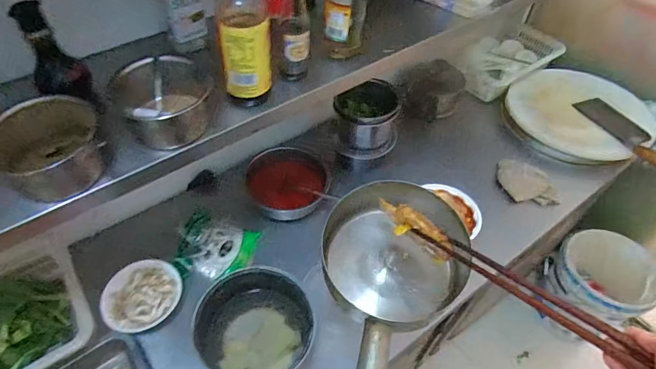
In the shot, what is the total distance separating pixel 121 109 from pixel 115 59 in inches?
5.90

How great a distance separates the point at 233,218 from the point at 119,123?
38.5cm

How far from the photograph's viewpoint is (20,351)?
0.712 meters

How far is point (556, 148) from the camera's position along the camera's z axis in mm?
1092

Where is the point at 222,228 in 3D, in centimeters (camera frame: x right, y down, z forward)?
(-23.1, 9.5, 88.2)

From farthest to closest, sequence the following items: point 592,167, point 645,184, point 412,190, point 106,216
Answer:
point 645,184 > point 592,167 > point 106,216 > point 412,190

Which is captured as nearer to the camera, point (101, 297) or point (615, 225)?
point (101, 297)

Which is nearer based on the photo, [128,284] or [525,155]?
[128,284]

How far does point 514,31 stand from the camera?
1377 millimetres

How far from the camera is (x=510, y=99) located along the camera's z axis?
3.874 feet

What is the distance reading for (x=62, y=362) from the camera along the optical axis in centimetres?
67.3

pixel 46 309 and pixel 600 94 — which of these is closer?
pixel 46 309

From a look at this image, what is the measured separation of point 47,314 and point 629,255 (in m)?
1.674

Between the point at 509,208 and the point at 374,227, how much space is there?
0.567m

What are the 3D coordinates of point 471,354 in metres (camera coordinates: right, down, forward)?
(0.455, 0.544, 1.343)

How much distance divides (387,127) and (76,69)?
659mm

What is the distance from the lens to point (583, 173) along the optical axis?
3.568 ft

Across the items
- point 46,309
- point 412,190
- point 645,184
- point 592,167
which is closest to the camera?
point 412,190

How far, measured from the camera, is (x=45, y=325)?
729 mm

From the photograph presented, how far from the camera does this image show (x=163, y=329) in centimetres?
75.9

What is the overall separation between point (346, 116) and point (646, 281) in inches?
47.38

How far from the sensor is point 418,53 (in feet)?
3.764

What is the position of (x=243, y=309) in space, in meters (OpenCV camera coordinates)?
(-0.164, 0.241, 0.784)
